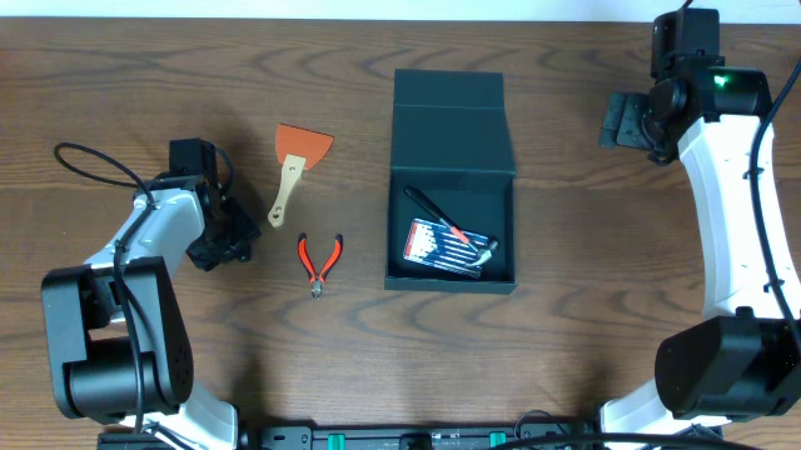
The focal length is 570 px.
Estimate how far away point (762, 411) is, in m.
0.473
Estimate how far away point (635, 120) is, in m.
0.692
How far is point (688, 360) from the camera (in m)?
0.466
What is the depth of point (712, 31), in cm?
56.1
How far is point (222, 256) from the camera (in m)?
0.830
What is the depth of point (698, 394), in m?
0.458
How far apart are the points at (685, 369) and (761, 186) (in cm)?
16.2
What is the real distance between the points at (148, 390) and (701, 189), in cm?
49.7
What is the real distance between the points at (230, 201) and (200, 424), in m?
0.350
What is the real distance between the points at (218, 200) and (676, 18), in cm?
55.4
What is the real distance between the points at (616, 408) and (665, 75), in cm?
37.5
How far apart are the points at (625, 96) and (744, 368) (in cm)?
39.0
